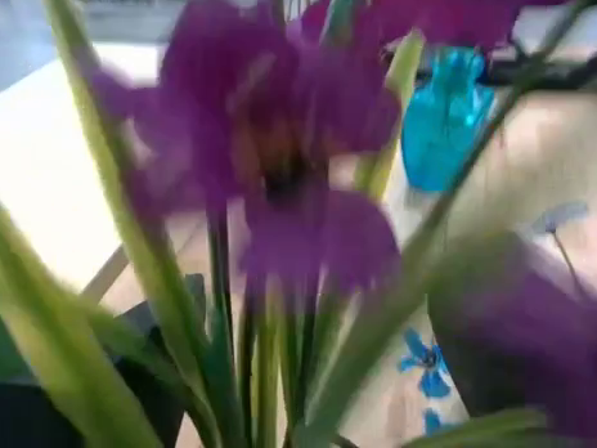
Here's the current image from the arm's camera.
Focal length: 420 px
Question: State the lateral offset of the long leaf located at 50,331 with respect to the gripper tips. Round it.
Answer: Close to 0.04 meters to the left.

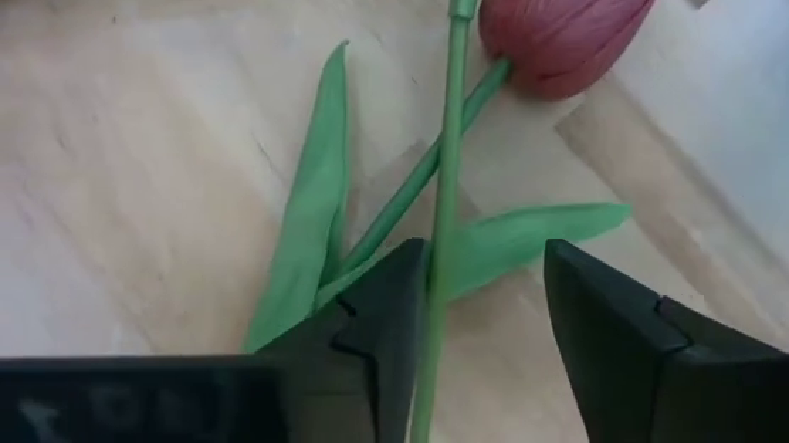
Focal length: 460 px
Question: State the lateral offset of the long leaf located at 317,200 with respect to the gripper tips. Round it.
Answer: Close to 0.05 meters to the left.

